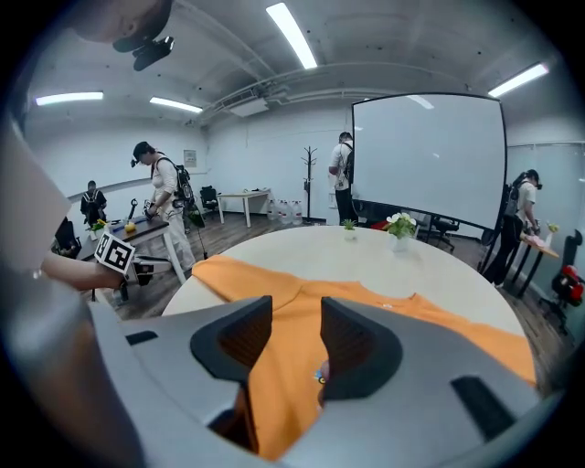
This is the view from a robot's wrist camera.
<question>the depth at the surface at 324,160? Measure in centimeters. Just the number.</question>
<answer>282.7</answer>
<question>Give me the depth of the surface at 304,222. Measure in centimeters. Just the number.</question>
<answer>328.1</answer>
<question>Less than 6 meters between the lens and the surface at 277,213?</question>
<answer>Yes.</answer>
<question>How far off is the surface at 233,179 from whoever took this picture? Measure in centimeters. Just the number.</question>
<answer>390.2</answer>
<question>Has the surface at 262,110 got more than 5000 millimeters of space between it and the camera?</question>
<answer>No.</answer>
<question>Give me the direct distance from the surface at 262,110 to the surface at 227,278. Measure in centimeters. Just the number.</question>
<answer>399.9</answer>
